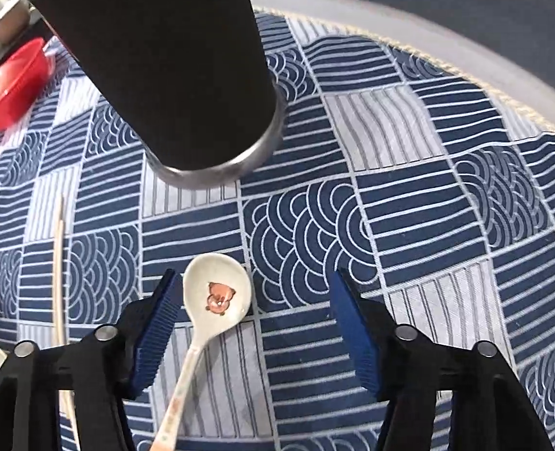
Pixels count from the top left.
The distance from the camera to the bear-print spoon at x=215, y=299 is 16.9cm.
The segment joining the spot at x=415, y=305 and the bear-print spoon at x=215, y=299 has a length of 11.4cm.
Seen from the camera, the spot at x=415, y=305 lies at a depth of 15.2cm.
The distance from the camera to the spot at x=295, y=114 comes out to 21.1cm.
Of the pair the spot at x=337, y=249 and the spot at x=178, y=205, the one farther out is the spot at x=178, y=205.
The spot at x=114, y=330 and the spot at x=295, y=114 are 18.8cm apart.
